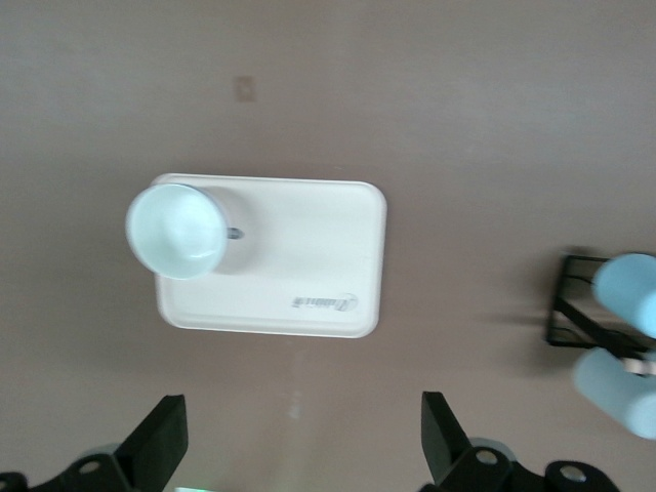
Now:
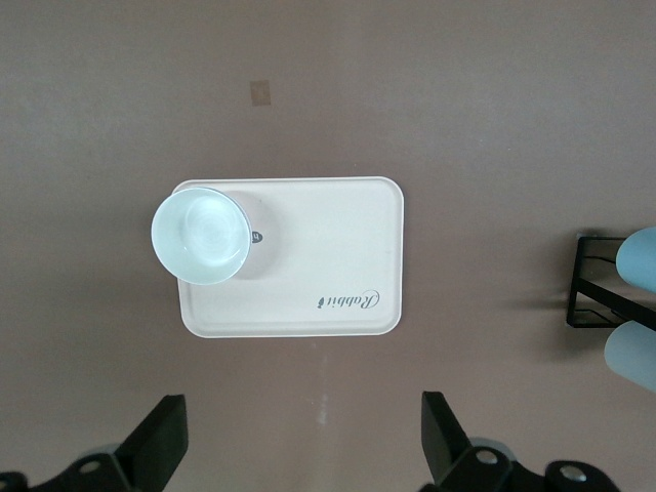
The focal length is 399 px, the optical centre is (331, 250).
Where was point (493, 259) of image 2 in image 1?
[473, 272]
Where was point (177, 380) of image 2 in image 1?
[153, 366]
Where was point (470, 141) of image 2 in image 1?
[458, 151]
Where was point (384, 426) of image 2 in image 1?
[355, 426]
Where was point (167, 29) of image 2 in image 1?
[153, 18]
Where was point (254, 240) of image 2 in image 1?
[233, 237]
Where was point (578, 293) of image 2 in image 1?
[556, 312]
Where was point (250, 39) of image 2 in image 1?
[237, 33]
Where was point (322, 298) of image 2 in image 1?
[299, 298]
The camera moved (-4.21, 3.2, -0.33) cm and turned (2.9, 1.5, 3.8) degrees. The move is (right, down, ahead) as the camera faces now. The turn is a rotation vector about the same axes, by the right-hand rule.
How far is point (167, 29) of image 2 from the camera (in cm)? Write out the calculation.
Same point in image 1: (153, 18)
Lens distortion: small
Without the rotation = (153, 18) rotated by (-2.9, -1.5, -3.8) degrees = (131, 54)
Parallax in x = 131 - 167 = -36 px
Pixels from centre = 131 - 331 = -200 px
Depth = (focal length · move right - pixels from centre · move ahead) / parallax = (399 · (-4.21) - (-200) · (-0.33)) / (-36) = (-1679.79 - 66) / (-36) = -1745.79 / (-36) = 48.5 cm
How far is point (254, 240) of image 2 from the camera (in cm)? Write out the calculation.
Same point in image 1: (233, 237)
Lens distortion: small
Without the rotation = (233, 237) rotated by (-2.9, -1.5, -3.8) degrees = (222, 264)
Parallax in x = 222 - 254 = -32 px
Pixels from centre = 222 - 331 = -109 px
Depth = (focal length · move right - pixels from centre · move ahead) / parallax = (399 · (-4.21) - (-109) · (-0.33)) / (-32) = (-1679.79 - 35.97) / (-32) = -1715.76 / (-32) = 53.6 cm
